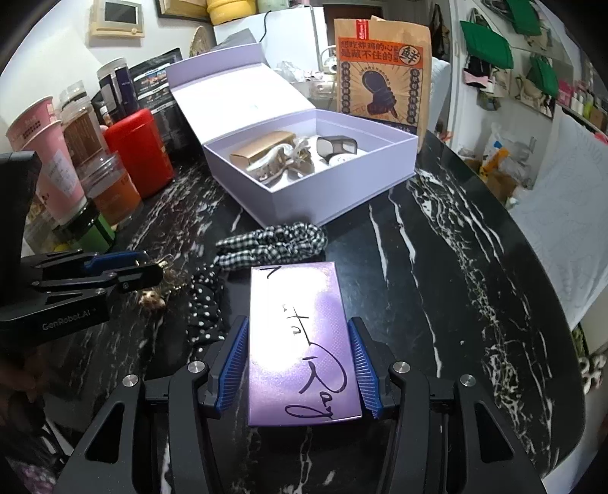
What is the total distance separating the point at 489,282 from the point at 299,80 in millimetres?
567

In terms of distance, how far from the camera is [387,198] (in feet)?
0.828

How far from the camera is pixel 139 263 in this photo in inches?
6.85

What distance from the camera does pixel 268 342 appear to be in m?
0.105

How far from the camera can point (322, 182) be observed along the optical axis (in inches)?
7.85

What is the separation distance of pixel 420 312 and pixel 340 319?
3.27 inches

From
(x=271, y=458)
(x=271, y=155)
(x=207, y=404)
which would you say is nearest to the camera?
(x=207, y=404)

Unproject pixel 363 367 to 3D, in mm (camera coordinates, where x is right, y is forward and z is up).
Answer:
(26, 86, -44)

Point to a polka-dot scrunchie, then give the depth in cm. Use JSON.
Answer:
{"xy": [205, 308], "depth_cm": 15.5}

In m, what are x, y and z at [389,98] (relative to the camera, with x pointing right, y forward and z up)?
(0.142, 0.286, 0.255)

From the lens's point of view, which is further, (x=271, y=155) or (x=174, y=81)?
(x=174, y=81)

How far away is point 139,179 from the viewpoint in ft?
1.025

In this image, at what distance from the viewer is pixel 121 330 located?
172 millimetres

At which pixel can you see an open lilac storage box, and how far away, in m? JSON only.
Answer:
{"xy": [304, 190], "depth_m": 0.193}

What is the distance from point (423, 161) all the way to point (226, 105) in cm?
34.9

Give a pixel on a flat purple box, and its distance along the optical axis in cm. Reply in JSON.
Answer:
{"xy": [300, 342], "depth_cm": 10.5}

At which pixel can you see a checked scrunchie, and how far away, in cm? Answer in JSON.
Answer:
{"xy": [274, 243], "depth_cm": 19.1}

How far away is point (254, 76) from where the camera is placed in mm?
371

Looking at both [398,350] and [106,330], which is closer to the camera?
[398,350]

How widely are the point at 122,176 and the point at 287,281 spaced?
32.1cm

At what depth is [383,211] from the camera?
0.237 metres
